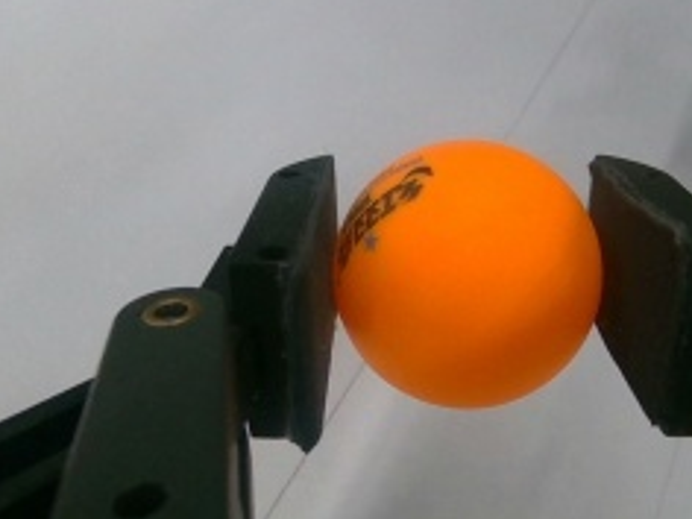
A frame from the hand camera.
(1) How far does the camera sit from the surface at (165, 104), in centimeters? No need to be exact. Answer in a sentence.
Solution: The range from the camera to the surface at (165, 104) is 23cm.
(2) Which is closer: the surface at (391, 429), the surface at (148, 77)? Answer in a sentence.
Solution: From the camera's viewpoint, the closer of the surface at (391, 429) and the surface at (148, 77) is the surface at (391, 429).
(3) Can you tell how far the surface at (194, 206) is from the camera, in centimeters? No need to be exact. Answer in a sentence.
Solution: The photo places the surface at (194, 206) at a depth of 21cm.
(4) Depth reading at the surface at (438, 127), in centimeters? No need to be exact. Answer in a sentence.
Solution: Looking through the camera, the surface at (438, 127) is about 23cm away.
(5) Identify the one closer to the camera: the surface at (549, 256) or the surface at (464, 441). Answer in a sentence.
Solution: The surface at (549, 256) and the surface at (464, 441) differ in depth, and the closer of them is the surface at (549, 256).
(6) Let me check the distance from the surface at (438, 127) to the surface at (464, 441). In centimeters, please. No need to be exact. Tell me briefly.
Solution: Straight-line distance, the surface at (438, 127) to the surface at (464, 441): 12cm.
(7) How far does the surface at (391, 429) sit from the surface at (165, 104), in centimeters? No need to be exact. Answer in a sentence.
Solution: The direct distance between the surface at (165, 104) and the surface at (391, 429) works out to 13cm.
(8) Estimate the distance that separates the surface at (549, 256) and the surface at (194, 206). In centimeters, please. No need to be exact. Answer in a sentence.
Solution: The vector from the surface at (549, 256) to the surface at (194, 206) has a length of 15cm.
